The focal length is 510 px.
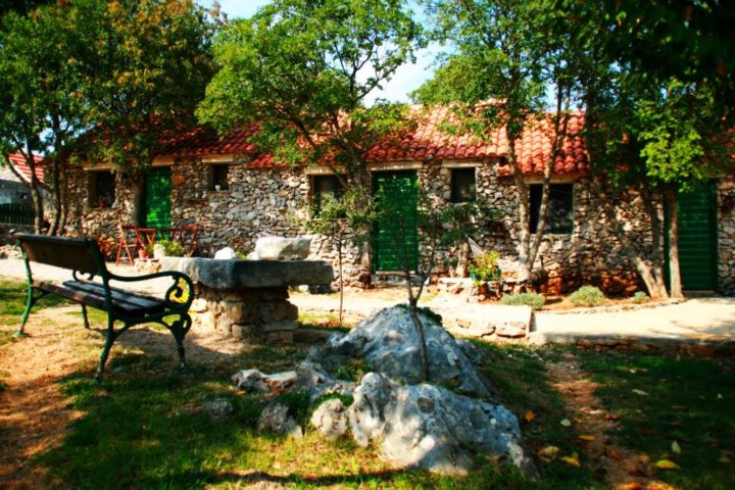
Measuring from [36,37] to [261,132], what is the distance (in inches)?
266

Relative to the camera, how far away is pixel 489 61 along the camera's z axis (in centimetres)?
930

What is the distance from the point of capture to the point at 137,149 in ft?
45.8

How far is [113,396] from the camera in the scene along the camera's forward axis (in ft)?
11.3

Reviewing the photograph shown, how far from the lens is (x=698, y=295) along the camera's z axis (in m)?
10.9

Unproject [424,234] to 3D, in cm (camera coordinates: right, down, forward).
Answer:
(136, -26, 1220)

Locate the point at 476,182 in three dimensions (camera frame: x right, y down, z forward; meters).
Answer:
(2.60, -1.50, 12.20)

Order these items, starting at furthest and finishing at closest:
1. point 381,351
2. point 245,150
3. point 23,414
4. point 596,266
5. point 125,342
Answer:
1. point 245,150
2. point 596,266
3. point 125,342
4. point 381,351
5. point 23,414

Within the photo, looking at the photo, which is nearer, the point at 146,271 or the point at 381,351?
the point at 381,351

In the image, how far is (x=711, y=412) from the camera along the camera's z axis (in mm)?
3678

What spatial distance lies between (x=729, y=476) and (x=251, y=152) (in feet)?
42.5

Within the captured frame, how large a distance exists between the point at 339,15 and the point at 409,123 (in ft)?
9.35

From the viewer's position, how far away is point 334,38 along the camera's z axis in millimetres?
10961

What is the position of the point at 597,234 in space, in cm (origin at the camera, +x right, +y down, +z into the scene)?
(521, -24, 1153)

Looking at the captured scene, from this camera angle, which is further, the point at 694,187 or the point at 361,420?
the point at 694,187

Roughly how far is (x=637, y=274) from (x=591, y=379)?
7.57 m

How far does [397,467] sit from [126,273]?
1099 centimetres

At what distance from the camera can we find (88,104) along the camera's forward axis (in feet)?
44.5

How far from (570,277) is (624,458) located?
9.13 meters

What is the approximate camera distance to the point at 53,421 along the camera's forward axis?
3.10 meters

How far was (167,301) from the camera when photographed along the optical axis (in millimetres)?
4113

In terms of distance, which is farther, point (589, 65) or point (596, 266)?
point (596, 266)

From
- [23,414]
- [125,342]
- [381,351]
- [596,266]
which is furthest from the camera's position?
[596,266]
